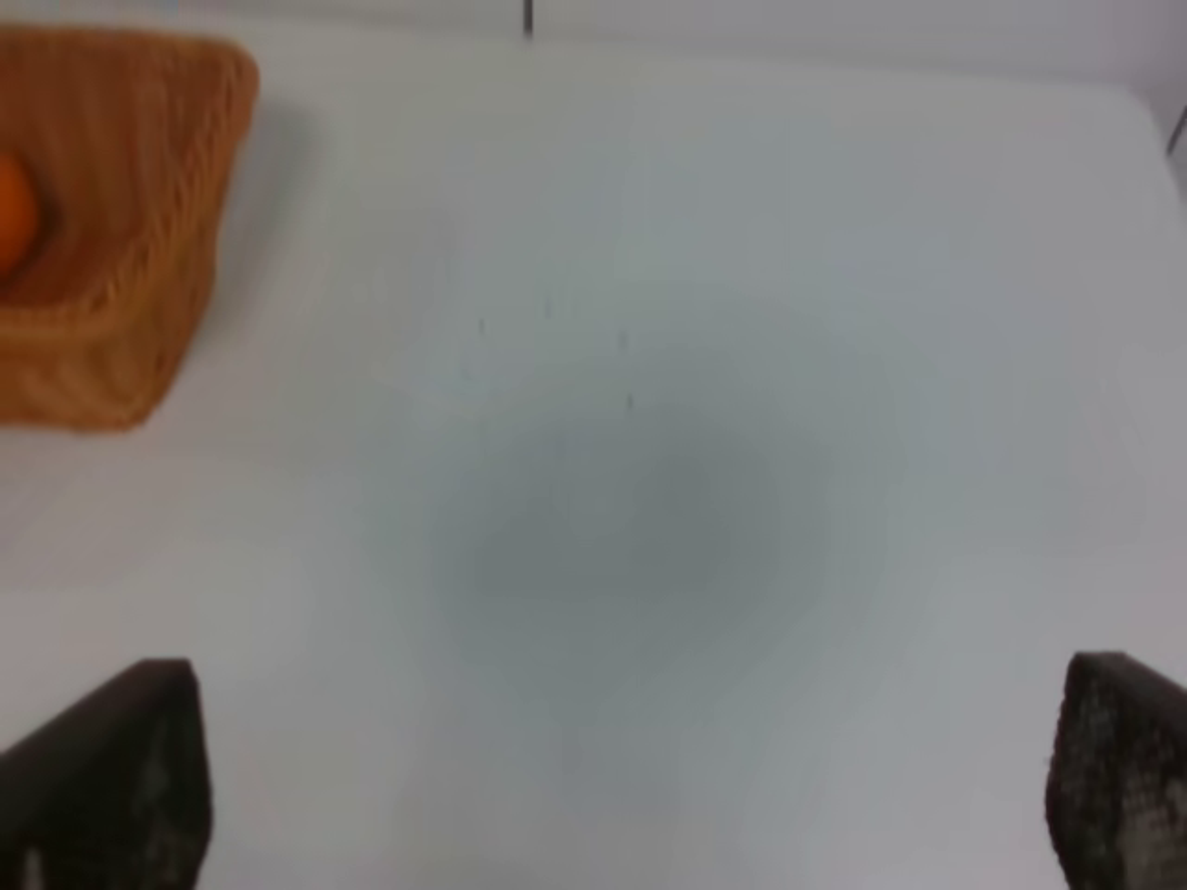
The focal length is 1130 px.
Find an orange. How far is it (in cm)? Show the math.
Pixel: (13, 212)
Edge pixels: (21, 158), (21, 264)
Apparent size = 264 − 158 = 106 px
Actual size ≈ 5.1 cm
Distance = focal length × actual size / apparent size = 1130 × 5.1 / 106 = 54.4 cm
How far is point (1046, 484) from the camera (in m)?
0.480
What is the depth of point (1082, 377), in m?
0.520
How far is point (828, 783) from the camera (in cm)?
39.5
